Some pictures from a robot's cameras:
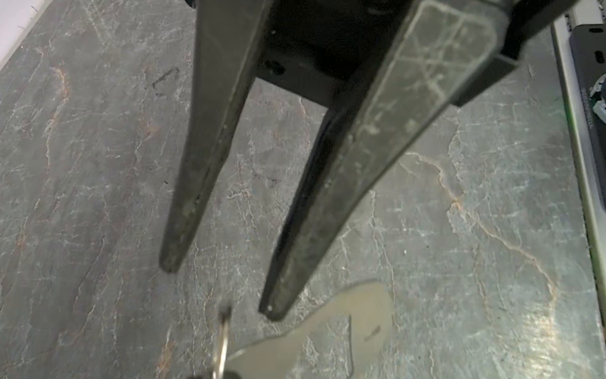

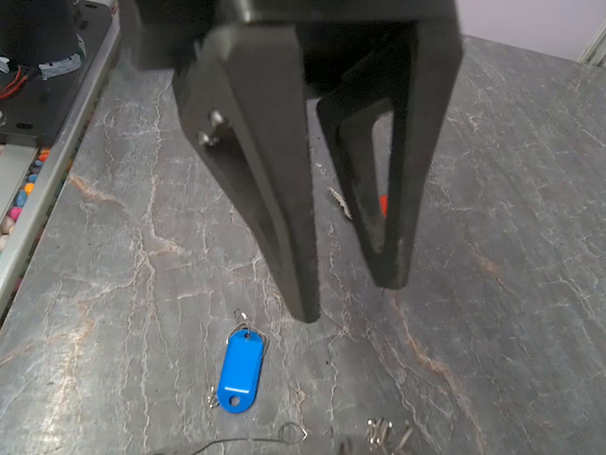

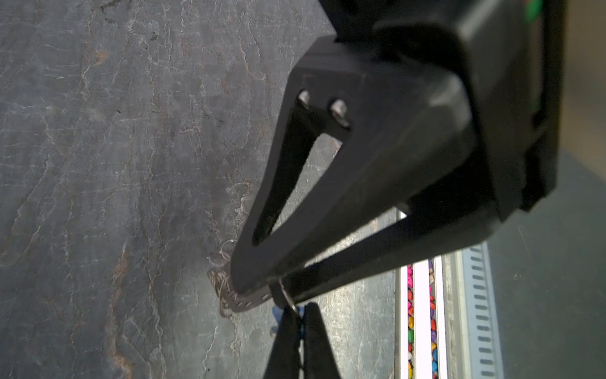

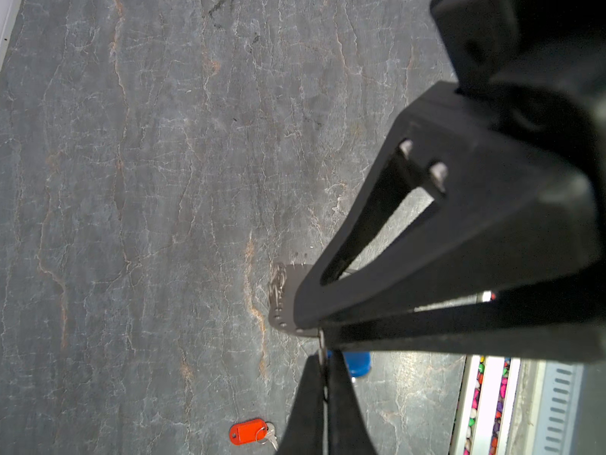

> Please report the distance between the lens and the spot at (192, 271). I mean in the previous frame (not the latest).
The estimated depth of the spot at (192, 271) from the camera is 0.237 metres.
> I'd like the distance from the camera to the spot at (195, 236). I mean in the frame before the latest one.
The distance from the camera to the spot at (195, 236) is 0.246 metres.
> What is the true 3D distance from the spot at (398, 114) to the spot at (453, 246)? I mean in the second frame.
Going straight from the spot at (398, 114) to the spot at (453, 246) covers 0.248 metres.
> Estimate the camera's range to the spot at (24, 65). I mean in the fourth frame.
The distance between the camera and the spot at (24, 65) comes out to 0.387 metres.
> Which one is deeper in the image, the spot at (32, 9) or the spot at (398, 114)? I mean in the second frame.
For the spot at (398, 114) versus the spot at (32, 9), the deeper object is the spot at (32, 9).
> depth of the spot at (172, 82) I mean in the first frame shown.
The camera sees the spot at (172, 82) at a depth of 0.492 metres.
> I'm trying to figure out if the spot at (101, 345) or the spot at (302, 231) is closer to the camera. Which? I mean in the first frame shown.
Of the spot at (101, 345) and the spot at (302, 231), the camera is closer to the spot at (302, 231).
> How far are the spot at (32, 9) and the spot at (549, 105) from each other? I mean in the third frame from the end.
The actual distance between the spot at (32, 9) and the spot at (549, 105) is close to 0.575 metres.
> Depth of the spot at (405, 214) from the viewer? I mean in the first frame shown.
The spot at (405, 214) appears at a camera distance of 0.387 metres.
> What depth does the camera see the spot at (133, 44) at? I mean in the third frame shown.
The photo places the spot at (133, 44) at a depth of 0.289 metres.
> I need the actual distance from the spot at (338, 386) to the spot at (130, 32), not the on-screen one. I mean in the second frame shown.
The distance of the spot at (338, 386) from the spot at (130, 32) is about 0.210 metres.
